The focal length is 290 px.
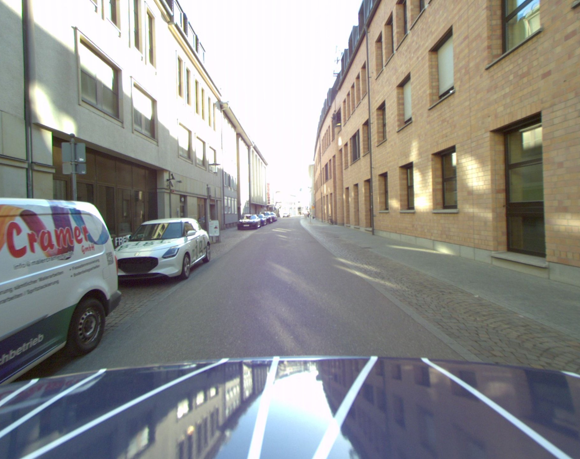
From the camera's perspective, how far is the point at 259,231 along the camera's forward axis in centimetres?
2354

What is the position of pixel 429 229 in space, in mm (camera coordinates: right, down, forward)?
(5164, -45, 11072)

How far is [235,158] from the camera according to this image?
32.3 meters

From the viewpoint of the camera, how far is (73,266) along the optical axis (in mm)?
3187

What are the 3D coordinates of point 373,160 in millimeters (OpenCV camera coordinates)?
(4937, -4115, 17276)

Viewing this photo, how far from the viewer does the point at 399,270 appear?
844cm

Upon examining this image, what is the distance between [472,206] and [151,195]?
13.3m

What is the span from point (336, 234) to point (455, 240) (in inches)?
450

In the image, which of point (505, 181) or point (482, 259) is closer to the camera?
point (505, 181)

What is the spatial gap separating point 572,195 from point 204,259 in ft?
28.4

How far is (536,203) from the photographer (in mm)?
7038

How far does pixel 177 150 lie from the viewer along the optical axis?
634 inches

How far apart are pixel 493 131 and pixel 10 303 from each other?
31.5 feet

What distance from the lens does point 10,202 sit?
614cm

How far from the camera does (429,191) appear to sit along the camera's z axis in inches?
430

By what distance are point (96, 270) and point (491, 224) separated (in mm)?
8771

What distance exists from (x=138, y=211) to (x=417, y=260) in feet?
37.8

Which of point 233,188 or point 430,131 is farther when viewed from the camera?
point 233,188

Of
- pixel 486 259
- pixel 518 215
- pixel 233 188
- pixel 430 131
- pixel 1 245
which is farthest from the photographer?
pixel 233 188

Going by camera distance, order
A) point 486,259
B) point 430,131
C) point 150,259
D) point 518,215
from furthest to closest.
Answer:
point 430,131
point 486,259
point 518,215
point 150,259

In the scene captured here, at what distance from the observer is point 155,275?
20.1 ft

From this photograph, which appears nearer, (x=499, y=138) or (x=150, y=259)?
(x=150, y=259)

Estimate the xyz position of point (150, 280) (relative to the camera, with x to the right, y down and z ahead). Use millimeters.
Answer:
(-2982, 1077, 6087)
